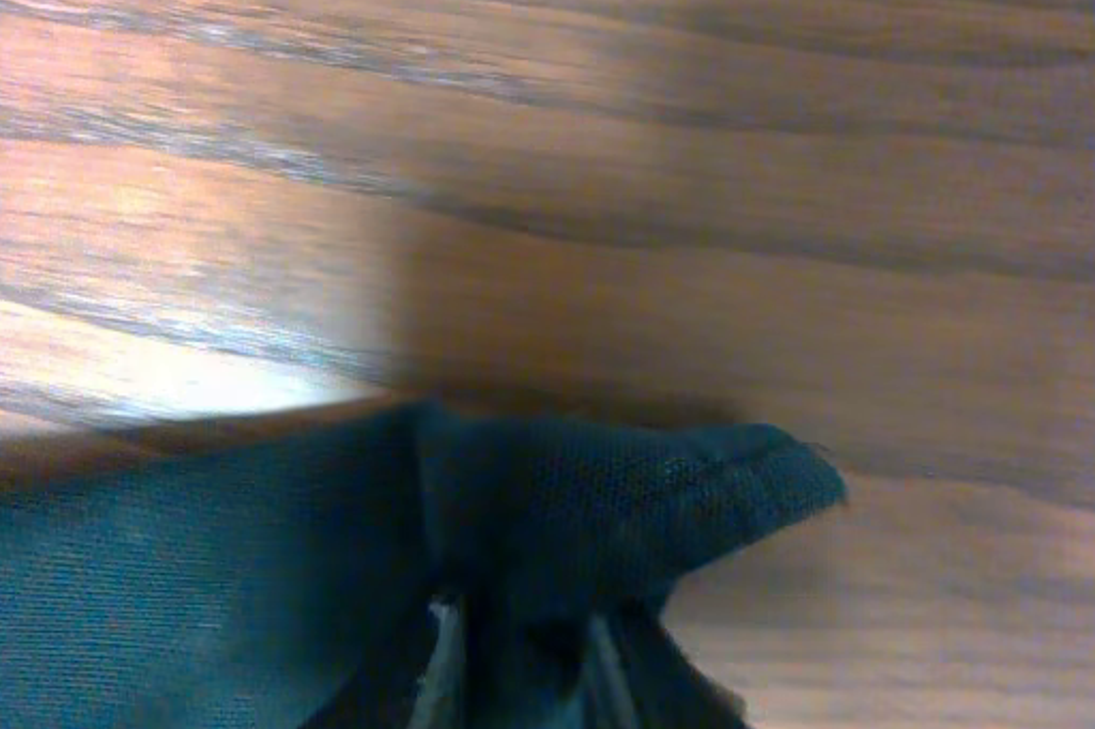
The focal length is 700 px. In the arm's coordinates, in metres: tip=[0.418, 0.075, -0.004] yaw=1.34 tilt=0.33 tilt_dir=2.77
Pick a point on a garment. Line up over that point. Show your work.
Garment: at (155, 606)
Going straight down, the gripper lands at: (520, 614)
Error right in the image: about -0.052 m
Error up in the image: about -0.001 m
Image right, in the arm's axes = (cos(yaw), sin(yaw)) = (cos(1.34), sin(1.34)) = (0.229, 0.973)
Image up, in the arm's axes = (-sin(yaw), cos(yaw)) = (-0.973, 0.229)
Move = error right * image right + error up * image up = -0.052 * (0.229, 0.973) + (-0.001) * (-0.973, 0.229) = (-0.011, -0.051) m
New position = tip + move = (0.418, 0.075) + (-0.011, -0.051) = (0.407, 0.024) m
Length of the move = sqrt((-0.011)^2 + (-0.051)^2) = 0.052 m
Lined up before the move (within 0.02 m)? 0.052 >= 0.02, so no
